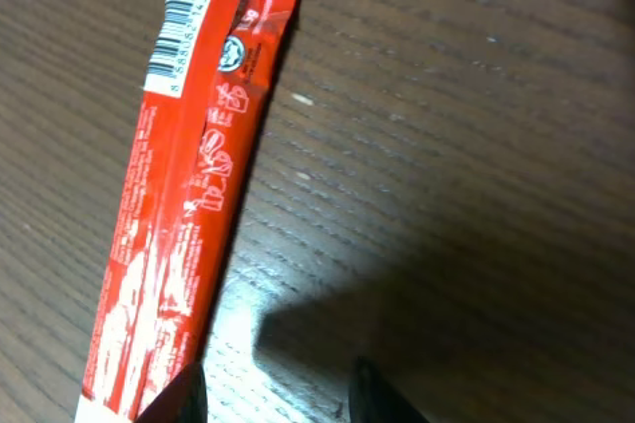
[request] To tow the red packet seen at x=210, y=68 closer to the centre of the photo, which side of it should the rope be tied to, left or right?
[reply] Right
[request] In a per-half count of items, which half's total, left or right, does the barcode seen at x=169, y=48 add to?
[reply] Left
